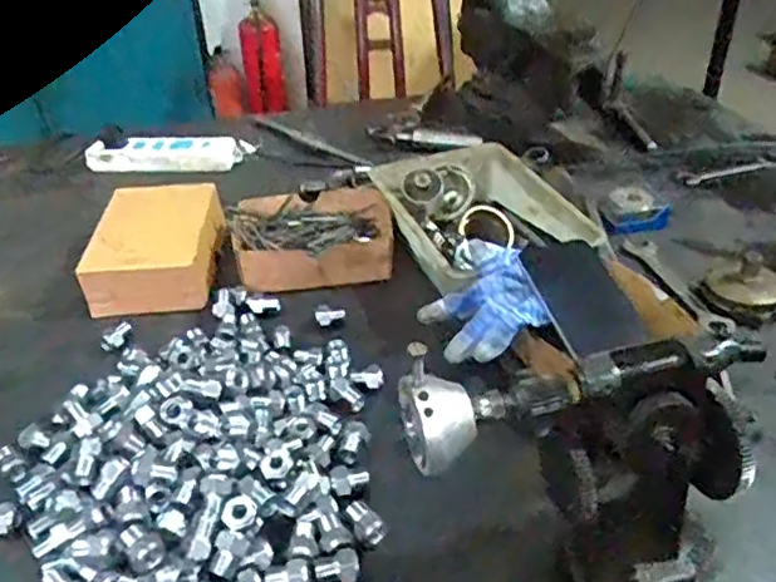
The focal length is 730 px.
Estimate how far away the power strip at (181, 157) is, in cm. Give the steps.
Edge pixels: (83, 152), (255, 152)
Actual size ≈ 24.0 cm
Size in the image = 255 - 83 = 172 px
Depth = focal length · actual size / size in the image = 730 · 24.0 / 172 = 101.9 cm
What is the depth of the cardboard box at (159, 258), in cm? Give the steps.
Edge pixels: (75, 268), (215, 267)
Actual size ≈ 15.2 cm
Size in the image = √((215 - 75)² + (268 - 267)²) = 140 px
Depth = focal length · actual size / size in the image = 730 · 15.2 / 140 = 79.3 cm
